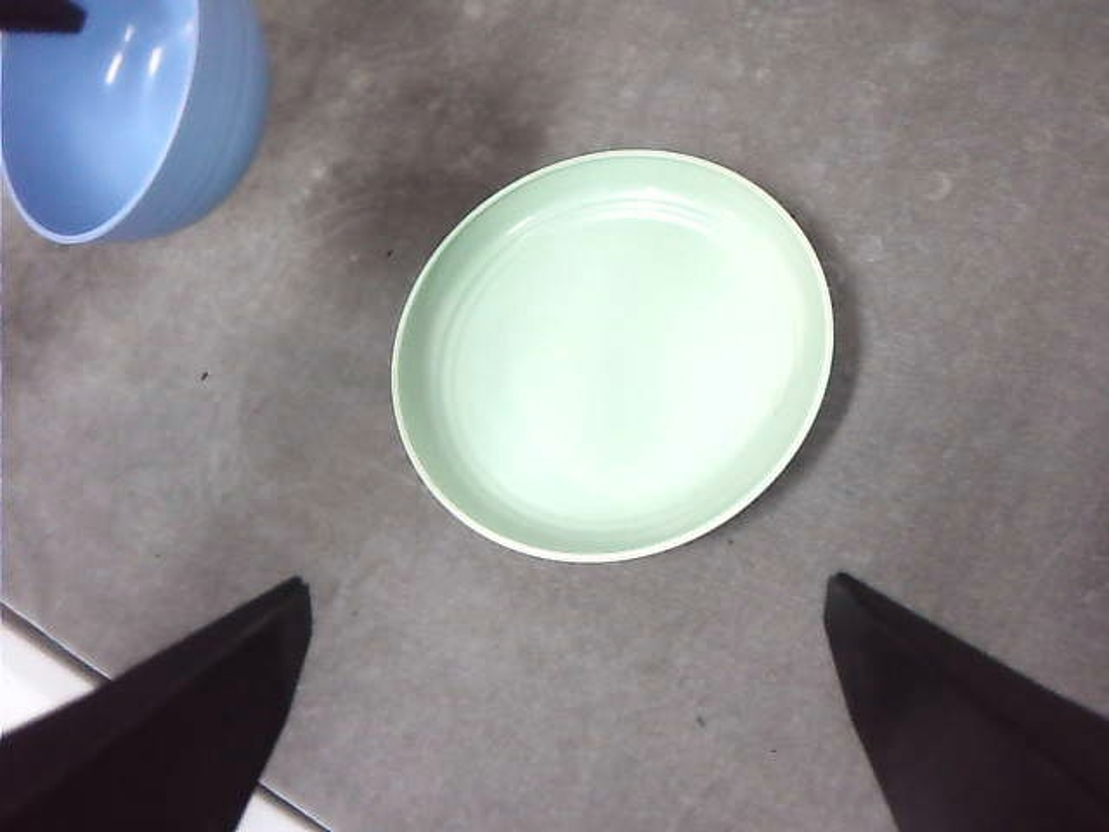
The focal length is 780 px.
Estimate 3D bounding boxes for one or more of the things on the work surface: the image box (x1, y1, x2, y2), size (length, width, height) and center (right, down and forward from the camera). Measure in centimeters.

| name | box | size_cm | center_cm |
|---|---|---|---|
| light green plate | [393, 151, 833, 562] | [19.6, 19.2, 2.4] | [2.2, -3.0, 36.2] |

